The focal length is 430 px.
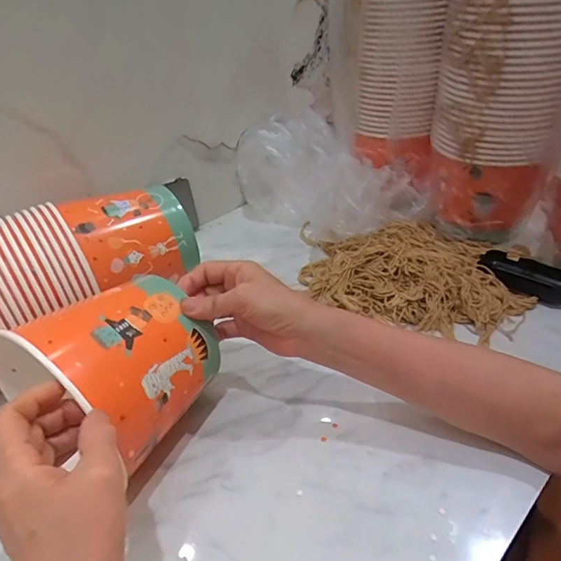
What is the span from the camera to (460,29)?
1.666ft

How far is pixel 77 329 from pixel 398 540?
301 millimetres

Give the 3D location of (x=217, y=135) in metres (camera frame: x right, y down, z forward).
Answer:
(-0.102, -0.236, 0.697)

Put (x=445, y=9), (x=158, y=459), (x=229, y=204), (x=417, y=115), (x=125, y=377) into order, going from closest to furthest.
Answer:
1. (x=125, y=377)
2. (x=158, y=459)
3. (x=445, y=9)
4. (x=417, y=115)
5. (x=229, y=204)

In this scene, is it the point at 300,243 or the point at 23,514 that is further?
the point at 300,243

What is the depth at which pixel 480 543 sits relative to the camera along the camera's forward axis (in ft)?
1.067

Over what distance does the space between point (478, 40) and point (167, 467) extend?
56.0cm

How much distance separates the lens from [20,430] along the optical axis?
0.842 feet

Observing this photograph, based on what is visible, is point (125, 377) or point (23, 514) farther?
point (125, 377)

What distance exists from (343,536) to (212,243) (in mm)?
476

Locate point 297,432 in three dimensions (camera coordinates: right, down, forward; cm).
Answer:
(1.7, 14.8, 41.4)

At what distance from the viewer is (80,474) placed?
24.1 cm

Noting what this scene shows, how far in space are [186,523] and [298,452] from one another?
0.111 m

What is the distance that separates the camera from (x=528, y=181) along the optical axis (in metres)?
0.550

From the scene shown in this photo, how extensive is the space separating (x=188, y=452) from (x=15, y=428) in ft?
0.607

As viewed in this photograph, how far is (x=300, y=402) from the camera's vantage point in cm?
44.1

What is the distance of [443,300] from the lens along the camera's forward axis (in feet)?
1.665

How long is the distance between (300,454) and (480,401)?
16.6 cm

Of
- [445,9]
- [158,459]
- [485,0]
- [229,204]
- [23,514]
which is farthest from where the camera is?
[229,204]

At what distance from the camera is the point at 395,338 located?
370mm

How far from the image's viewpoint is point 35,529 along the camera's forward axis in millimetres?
224

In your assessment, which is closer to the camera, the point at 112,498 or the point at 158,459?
the point at 112,498

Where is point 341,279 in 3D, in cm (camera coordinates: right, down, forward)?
(8.0, -0.2, 55.2)
